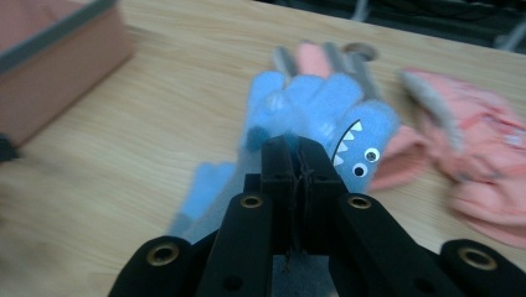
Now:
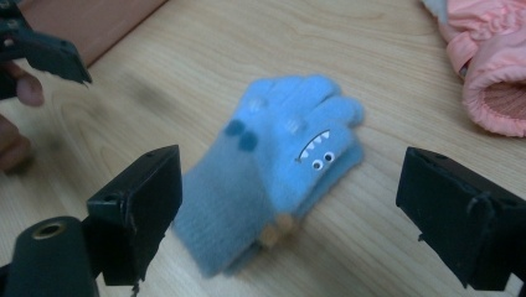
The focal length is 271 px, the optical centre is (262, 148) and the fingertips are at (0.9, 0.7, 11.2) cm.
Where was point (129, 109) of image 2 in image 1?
[67, 201]
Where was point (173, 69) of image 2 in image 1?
[108, 159]
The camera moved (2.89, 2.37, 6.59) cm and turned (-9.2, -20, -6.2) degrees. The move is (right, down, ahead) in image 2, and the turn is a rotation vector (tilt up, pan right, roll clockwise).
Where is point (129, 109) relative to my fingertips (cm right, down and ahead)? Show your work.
In image 1: (67, 201)
Lens distortion: small
With the camera's turn undone = (67, 201) rotated by (9.2, 20, 6.2) degrees = (185, 139)
Disparity in x = 185 - 129 = 56 px
Pixels from centre = 185 - 262 = -77 px
Depth = (focal length · move right - pixels from centre · move ahead) / disparity = (271 · 2.89 - (-77) · 6.59) / 56 = (783.19 - (-507.43)) / 56 = 1290.62 / 56 = 23.0 cm
Right of the camera = (x - centre x) · depth / focal length = (129 - 262) · 23.0 / 271 = -11.3 cm
Down from the camera = (y - centre y) · depth / focal length = (109 - 148) · 23.0 / 271 = -3.3 cm
From the fingertips = (right, down, depth) - fingertips = (-11.3, -3.3, 23.0) - (0.9, 0.7, 11.2) = (-12.2, -4.0, 11.8) cm
If I closed now, would that point be between the fingertips? no
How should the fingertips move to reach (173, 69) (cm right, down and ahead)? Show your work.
In image 1: (108, 159)
Lens distortion: small
With the camera's turn undone = (108, 159) rotated by (9.2, 20, 6.2) degrees = (217, 106)
Disparity in x = 217 - 173 = 44 px
Pixels from centre = 217 - 262 = -45 px
Depth = (focal length · move right - pixels from centre · move ahead) / disparity = (271 · 2.89 - (-45) · 6.59) / 44 = (783.19 - (-296.55)) / 44 = 1079.74 / 44 = 24.5 cm
Right of the camera = (x - centre x) · depth / focal length = (173 - 262) · 24.5 / 271 = -8.0 cm
Down from the camera = (y - centre y) · depth / focal length = (69 - 148) · 24.5 / 271 = -7.1 cm
From the fingertips = (right, down, depth) - fingertips = (-8.0, -7.1, 24.5) - (0.9, 0.7, 11.2) = (-8.9, -7.8, 13.3) cm
If I closed now, would that point be between the fingertips? no
